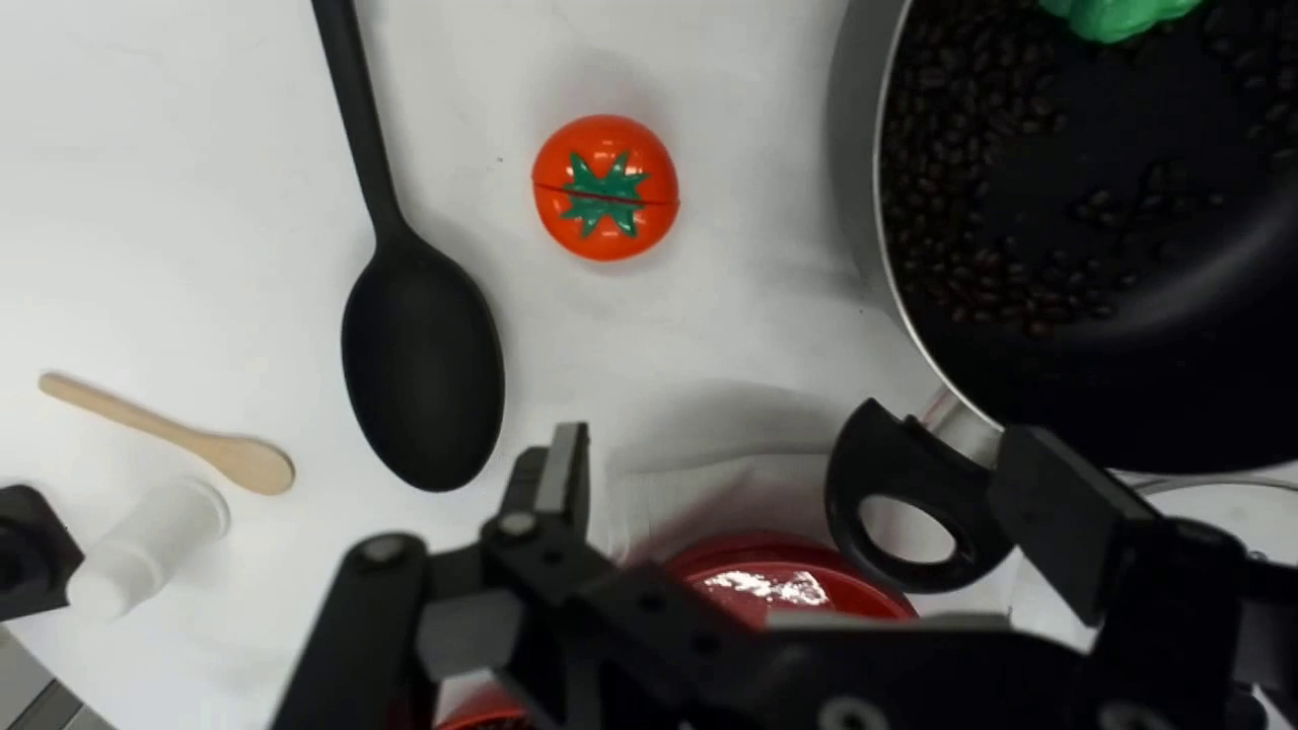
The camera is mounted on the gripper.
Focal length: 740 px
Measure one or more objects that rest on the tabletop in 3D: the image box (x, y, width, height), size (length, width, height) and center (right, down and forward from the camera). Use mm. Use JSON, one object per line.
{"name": "white plastic bottle", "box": [67, 479, 163, 140], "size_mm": [37, 29, 71], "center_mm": [-249, 89, 374]}

